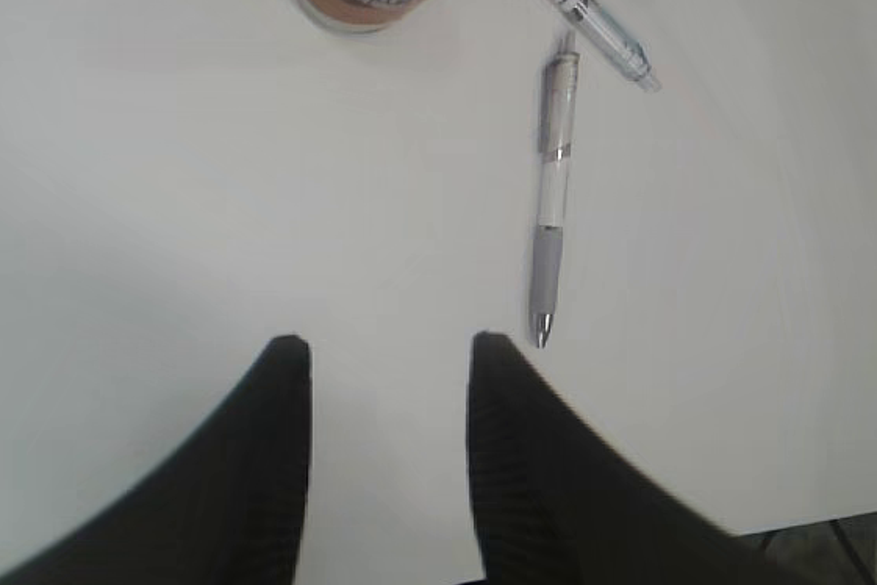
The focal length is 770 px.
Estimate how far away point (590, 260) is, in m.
0.373
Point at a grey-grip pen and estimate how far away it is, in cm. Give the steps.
Pixel: (561, 69)
Edges: (537, 344), (564, 35)
Apparent size = sqrt((564 - 537)^2 + (344 - 35)^2) = 310 px
True size: about 14.9 cm
Distance from the camera = focal length * true size / apparent size = 770 * 14.9 / 310 = 37.0 cm
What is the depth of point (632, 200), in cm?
38.3
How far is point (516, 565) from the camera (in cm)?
8.9
